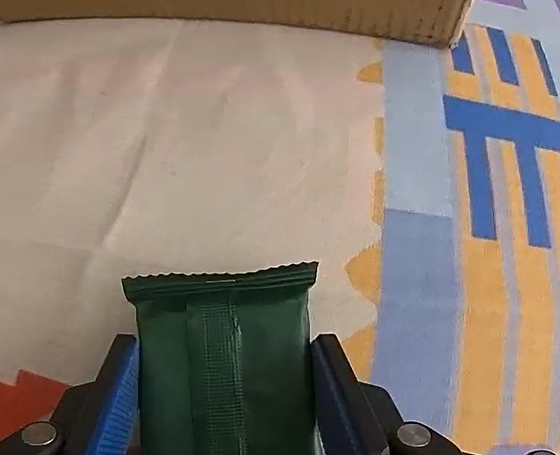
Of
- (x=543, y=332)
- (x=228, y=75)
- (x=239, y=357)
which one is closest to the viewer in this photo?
(x=239, y=357)

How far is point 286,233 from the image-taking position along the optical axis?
0.482ft

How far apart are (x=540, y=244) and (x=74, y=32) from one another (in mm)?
216

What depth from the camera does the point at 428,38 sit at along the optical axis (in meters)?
0.181

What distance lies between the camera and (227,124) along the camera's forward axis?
16.6 centimetres

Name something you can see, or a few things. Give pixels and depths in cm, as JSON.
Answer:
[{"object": "patterned cloth", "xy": [189, 154], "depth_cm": 15.9}, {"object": "plain green packet", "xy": [234, 426], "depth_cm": 10.0}]

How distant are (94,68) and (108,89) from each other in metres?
0.016

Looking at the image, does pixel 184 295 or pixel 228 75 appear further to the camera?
pixel 228 75

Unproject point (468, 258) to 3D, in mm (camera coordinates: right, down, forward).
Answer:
(62, 10, 145)

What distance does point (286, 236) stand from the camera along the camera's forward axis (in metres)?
0.147

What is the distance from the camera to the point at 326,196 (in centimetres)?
15.3

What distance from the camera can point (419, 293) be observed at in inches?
5.47

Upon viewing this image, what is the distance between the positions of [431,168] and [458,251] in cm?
3.2

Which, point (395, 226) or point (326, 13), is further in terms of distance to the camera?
point (326, 13)

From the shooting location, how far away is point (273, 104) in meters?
0.170

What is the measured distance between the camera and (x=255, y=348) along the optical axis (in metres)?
0.110

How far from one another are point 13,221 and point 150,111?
66mm

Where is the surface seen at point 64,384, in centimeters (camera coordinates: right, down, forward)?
(-6.3, 4.7, 12.3)
